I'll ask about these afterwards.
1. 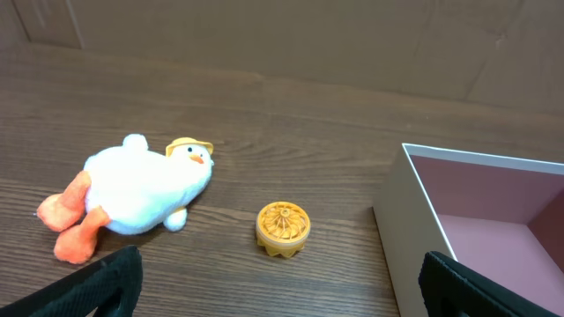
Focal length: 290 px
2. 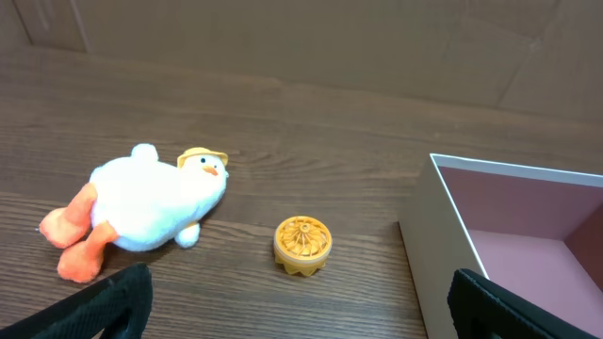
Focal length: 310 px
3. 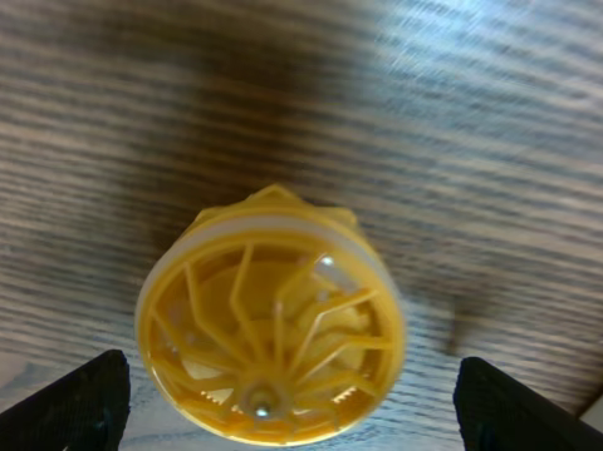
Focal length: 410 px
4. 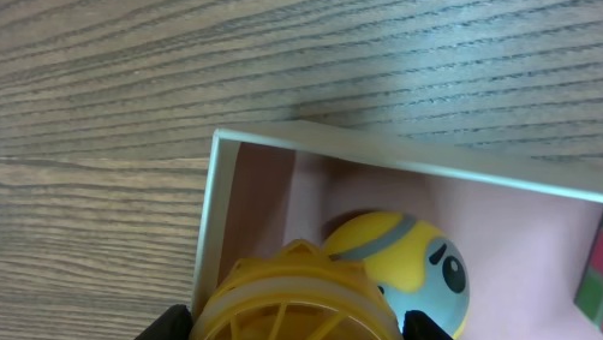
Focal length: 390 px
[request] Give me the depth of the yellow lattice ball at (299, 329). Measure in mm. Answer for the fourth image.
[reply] It's 78 millimeters away.
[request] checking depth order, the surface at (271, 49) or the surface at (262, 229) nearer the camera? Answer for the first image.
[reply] The surface at (262, 229), it seems.
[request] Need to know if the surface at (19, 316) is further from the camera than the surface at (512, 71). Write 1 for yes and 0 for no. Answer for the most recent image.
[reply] 1
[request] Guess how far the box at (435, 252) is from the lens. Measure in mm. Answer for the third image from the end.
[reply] The camera is 240 millimeters from the box at (435, 252).
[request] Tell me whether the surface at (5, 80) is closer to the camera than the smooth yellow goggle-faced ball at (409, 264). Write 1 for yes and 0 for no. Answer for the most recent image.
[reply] 0
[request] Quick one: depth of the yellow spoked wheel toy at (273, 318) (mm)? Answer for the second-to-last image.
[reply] Estimated at 74 millimeters.
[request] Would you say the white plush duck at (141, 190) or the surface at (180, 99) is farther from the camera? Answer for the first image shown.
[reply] The surface at (180, 99) is farther.
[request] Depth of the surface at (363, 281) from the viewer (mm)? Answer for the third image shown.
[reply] 75 millimeters, roughly.
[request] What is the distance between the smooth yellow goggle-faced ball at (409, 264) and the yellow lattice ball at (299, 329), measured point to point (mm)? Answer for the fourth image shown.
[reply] Roughly 66 millimeters.
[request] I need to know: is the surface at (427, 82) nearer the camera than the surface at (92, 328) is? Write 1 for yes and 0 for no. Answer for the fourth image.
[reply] 1
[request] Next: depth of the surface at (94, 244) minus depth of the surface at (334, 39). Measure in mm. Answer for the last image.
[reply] Depth difference is 32 millimeters.
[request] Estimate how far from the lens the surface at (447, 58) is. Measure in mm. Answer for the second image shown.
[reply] About 550 millimeters.
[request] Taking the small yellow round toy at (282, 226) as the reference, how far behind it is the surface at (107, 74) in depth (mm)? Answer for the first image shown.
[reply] It's 246 millimeters deeper.
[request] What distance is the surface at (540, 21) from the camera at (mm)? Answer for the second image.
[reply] Estimated at 505 millimeters.
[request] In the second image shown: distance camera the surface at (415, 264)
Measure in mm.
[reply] The camera is 276 millimeters from the surface at (415, 264).
